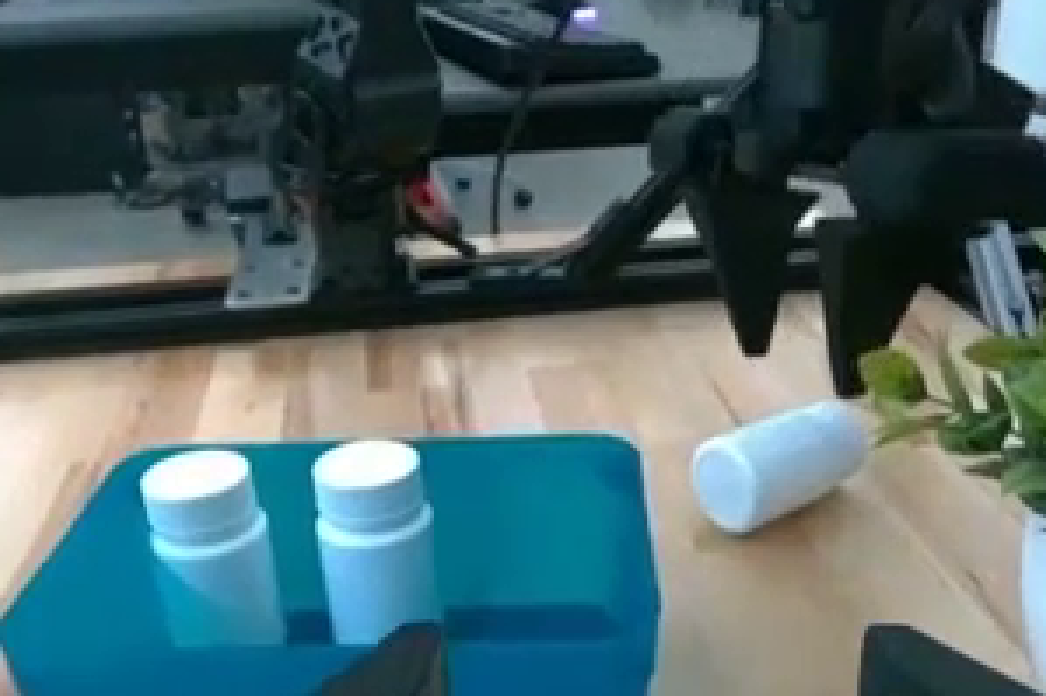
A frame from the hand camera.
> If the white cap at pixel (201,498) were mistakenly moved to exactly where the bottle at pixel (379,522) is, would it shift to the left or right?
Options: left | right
right
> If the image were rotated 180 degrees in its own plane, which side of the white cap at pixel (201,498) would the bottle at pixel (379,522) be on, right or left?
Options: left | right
left
